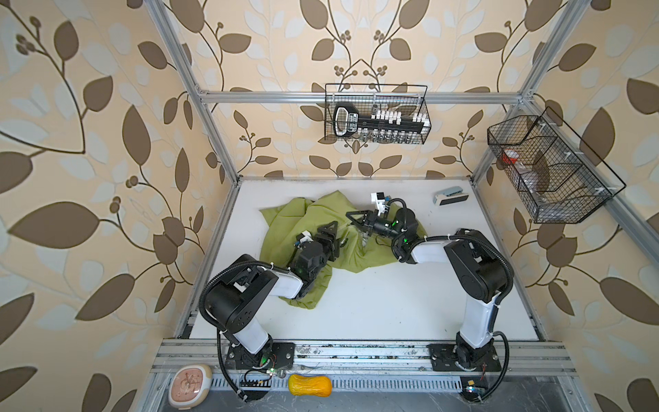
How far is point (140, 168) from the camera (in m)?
0.695
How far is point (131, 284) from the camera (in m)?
0.672
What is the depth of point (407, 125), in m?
0.833
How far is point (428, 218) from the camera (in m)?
1.091
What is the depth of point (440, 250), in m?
0.608
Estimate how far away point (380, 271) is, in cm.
93.3
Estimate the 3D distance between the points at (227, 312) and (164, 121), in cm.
66.2
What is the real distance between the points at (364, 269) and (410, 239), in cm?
23.0
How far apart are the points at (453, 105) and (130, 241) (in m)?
1.142
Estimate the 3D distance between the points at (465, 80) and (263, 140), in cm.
82.5
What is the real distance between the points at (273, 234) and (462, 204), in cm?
82.9
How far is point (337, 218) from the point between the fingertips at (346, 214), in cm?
3.7
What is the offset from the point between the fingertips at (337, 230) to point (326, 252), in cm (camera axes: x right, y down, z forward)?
-3.4, 5.8, -10.6
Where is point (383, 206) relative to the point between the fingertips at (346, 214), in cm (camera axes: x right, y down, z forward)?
12.4, -2.7, 0.3
